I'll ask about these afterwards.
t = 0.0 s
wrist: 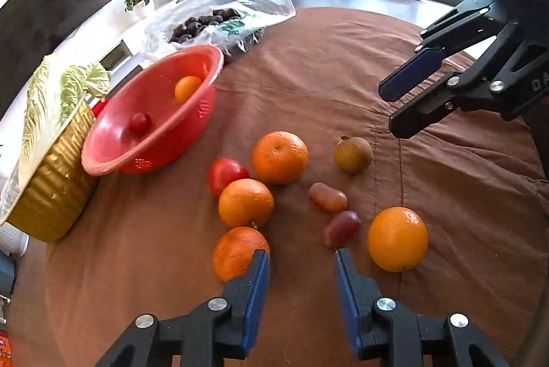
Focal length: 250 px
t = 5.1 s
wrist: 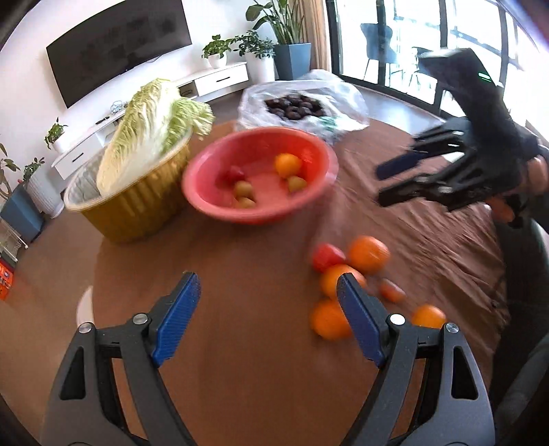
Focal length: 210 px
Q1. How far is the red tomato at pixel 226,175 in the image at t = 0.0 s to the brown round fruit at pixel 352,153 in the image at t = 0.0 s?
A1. 8.9 centimetres

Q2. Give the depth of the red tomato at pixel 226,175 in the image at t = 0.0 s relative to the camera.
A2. 17.0 centimetres

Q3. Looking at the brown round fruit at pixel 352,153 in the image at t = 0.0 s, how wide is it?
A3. 2.7 centimetres

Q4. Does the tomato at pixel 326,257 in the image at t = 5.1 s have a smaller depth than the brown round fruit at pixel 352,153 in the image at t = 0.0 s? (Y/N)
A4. N

